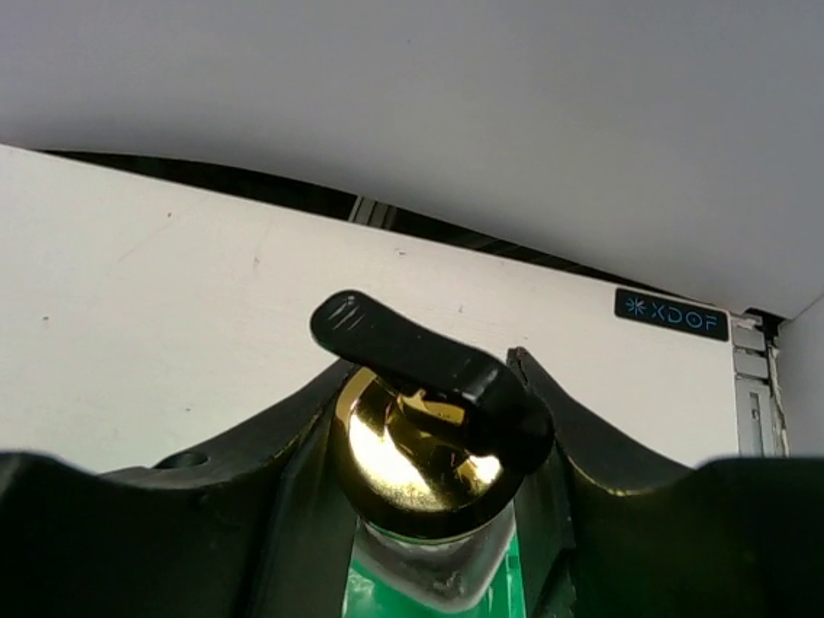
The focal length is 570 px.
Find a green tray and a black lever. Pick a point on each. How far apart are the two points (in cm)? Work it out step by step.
Green tray: pixel (375, 610), depth ≈ 37.1 cm
Black lever: pixel (508, 424), depth ≈ 8.1 cm
Offset across the image ≈ 19.9 cm
Depth offset = 37.1 - 8.1 = 29.0 cm
Straight-line distance = √(offset across the image² + depth offset²) = √(19.9² + 29.0²) = 35.2 cm
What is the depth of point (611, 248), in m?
0.549
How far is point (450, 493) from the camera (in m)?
0.095
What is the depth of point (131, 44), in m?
0.476
